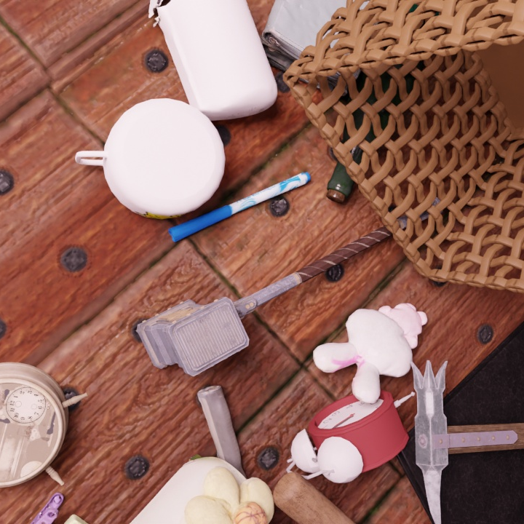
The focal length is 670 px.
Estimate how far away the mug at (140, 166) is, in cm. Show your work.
Edges: (117, 200), (211, 121)
Actual size parallel to the image plane ≈ 10.0 cm
Size in the image = √((211 − 117)² + (200 − 121)²) = 123 px
Depth = focal length × actual size / size in the image = 670 × 10.0 / 123 = 54.5 cm
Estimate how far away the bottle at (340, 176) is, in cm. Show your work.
Edges: (408, 75), (335, 202)
Actual size parallel to the image plane ≈ 13.8 cm
Size in the image = √((408 − 335)² + (202 − 75)²) = 146 px
Depth = focal length × actual size / size in the image = 670 × 13.8 / 146 = 63.3 cm
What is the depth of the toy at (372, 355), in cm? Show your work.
Edges: (351, 389), (427, 317)
Actual size parallel to the image plane ≈ 9.9 cm
Size in the image = √((427 − 351)² + (389 − 317)²) = 105 px
Depth = focal length × actual size / size in the image = 670 × 9.9 / 105 = 63.2 cm
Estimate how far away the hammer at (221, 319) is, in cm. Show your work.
Edges: (146, 350), (390, 234)
Actual size parallel to the image plane ≈ 24.4 cm
Size in the image = √((390 − 146)² + (350 − 234)²) = 270 px
Depth = focal length × actual size / size in the image = 670 × 24.4 / 270 = 60.5 cm
